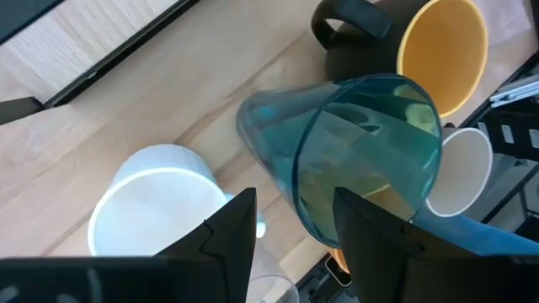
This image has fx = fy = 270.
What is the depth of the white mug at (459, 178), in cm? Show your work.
Real size: about 8.1 cm
Edges: (451, 215), (472, 128)
Size in pixels = sqrt((472 - 451)^2 + (215 - 128)^2) = 89 px
Distance = focal length * real size / size in pixels = 270 * 8.1 / 89 = 24.6 cm
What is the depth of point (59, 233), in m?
0.23
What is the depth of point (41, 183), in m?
0.22
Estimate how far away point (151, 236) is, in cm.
16.9
